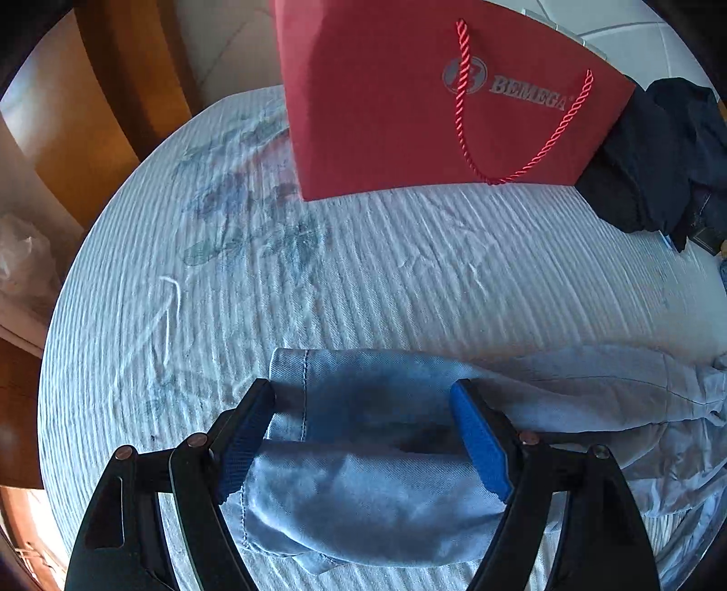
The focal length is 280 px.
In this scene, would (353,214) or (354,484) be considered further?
(353,214)

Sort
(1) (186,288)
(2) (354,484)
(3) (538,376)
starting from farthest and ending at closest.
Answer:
(1) (186,288) → (3) (538,376) → (2) (354,484)

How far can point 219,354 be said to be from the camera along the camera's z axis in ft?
0.460

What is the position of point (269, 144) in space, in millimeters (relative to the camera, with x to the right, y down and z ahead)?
(-81, -147, 209)

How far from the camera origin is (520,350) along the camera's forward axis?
0.144m

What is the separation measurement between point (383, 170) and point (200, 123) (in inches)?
10.05

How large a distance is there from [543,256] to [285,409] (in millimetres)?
195

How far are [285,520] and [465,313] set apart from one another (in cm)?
14.5

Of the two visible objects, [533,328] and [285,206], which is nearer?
[533,328]

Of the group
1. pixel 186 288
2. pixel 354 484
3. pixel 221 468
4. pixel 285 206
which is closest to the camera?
pixel 221 468

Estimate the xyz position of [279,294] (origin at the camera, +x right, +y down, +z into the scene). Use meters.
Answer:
(-0.046, -0.009, 0.155)

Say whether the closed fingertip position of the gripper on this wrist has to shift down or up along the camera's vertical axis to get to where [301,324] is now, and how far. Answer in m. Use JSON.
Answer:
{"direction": "up", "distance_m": 0.027}

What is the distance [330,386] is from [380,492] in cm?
5.5

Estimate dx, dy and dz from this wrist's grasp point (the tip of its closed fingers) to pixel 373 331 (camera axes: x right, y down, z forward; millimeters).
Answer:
(7, -24, 17)

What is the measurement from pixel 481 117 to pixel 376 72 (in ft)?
0.229

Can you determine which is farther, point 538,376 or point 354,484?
point 538,376

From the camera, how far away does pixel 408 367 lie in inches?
4.99

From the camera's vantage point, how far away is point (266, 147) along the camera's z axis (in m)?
0.208

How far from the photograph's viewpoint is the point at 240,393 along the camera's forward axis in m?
0.133

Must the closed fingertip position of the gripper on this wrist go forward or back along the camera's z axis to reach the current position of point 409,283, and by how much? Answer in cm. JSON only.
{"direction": "forward", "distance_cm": 2.8}

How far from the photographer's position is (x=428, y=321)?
5.91 inches

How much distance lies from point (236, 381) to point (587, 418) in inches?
7.62

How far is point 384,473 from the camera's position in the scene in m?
0.107

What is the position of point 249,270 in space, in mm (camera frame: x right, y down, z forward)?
(-68, -24, 160)

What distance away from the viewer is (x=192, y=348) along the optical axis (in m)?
0.141

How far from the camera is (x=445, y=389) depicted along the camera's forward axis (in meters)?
0.125

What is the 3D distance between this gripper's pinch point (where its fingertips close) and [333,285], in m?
0.058
